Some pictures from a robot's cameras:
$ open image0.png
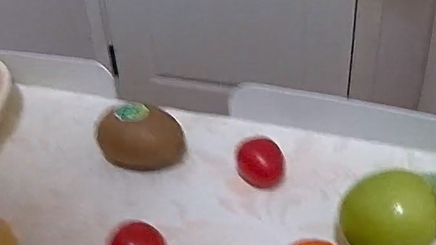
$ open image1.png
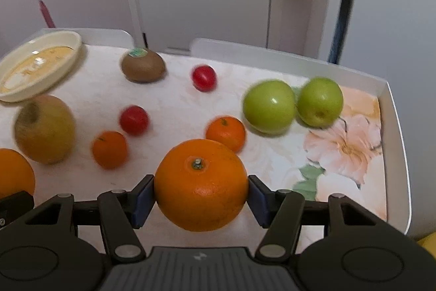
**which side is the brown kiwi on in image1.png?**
left

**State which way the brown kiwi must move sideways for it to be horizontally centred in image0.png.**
right

